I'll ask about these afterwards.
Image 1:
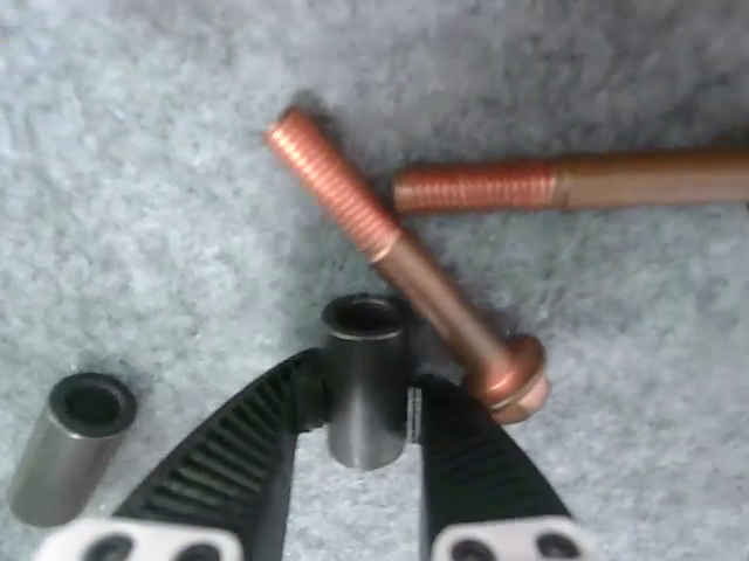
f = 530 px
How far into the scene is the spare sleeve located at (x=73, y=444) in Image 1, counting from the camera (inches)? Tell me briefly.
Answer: 4.2 inches, roughly.
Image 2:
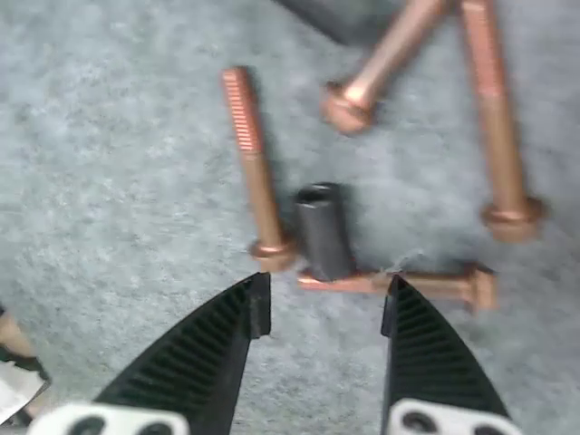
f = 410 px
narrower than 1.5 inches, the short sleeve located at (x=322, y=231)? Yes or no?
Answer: yes
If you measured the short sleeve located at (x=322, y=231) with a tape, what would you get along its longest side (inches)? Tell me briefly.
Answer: Somewhere around 1.5 inches.
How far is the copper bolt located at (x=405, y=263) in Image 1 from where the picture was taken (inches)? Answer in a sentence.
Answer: That's 3.9 inches.
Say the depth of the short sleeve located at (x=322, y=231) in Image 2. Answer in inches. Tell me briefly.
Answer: Roughly 5.8 inches.
